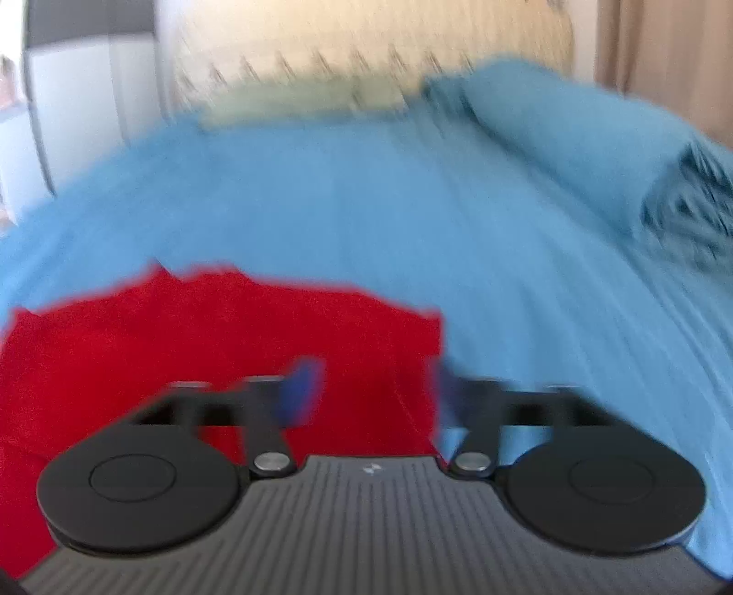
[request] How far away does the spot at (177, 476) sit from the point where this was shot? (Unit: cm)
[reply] 4.8
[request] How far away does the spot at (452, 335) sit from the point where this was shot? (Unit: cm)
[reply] 25.7
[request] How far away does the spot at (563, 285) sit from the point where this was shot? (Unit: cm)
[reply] 30.4
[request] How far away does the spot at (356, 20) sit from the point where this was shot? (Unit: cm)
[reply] 101.2
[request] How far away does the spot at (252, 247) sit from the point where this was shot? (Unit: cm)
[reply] 37.7
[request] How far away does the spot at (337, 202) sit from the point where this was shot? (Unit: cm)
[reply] 47.1
